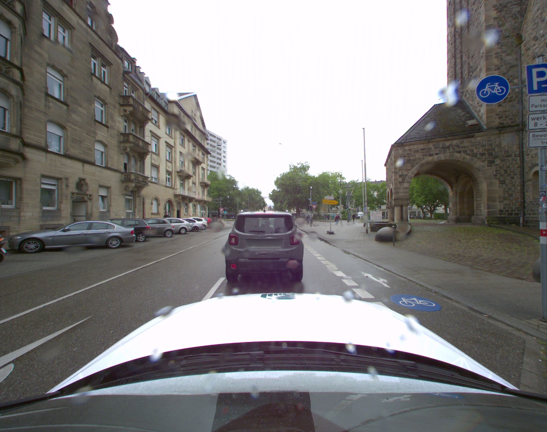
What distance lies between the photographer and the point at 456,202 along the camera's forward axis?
61.3 feet

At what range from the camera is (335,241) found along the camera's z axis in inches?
482

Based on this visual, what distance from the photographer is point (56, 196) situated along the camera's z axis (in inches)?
560

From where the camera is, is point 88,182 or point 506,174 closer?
point 506,174

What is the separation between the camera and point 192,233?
2082cm

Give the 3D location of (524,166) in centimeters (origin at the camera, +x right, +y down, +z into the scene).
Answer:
(1568, -309, 1296)

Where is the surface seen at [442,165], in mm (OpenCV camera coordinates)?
(13857, -4125, 17088)

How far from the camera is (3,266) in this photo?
6988 millimetres

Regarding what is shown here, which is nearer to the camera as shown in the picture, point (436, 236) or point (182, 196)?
point (436, 236)

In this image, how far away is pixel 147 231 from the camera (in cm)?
1386

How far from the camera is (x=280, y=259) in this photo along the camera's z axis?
4405 millimetres

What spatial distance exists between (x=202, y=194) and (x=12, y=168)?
32077 mm

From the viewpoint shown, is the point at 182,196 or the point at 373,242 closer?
the point at 373,242

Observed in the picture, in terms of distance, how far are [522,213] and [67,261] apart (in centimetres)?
2399

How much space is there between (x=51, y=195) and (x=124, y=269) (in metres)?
13.5

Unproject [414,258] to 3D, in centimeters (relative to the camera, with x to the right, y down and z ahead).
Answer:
(476, 142, 707)

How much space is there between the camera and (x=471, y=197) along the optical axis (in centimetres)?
1760

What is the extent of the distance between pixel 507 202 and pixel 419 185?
52.0 metres

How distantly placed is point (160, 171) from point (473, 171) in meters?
31.4

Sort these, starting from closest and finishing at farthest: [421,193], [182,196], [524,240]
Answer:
[524,240]
[182,196]
[421,193]

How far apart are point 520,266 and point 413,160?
12.0 metres

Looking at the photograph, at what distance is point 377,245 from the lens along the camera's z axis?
10012mm

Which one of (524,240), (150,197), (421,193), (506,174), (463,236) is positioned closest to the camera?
(524,240)
